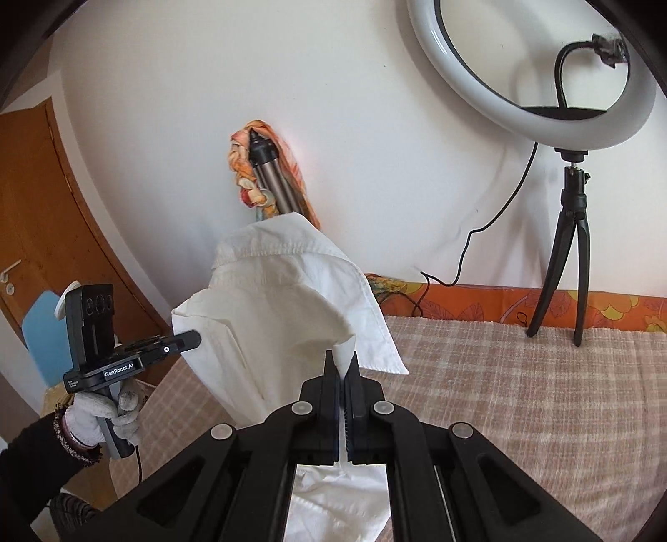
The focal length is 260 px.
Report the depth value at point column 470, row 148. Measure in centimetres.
24.3cm
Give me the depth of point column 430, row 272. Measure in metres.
0.395m
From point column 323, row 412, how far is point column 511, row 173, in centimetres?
32.3cm
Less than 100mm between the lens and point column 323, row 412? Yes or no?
yes
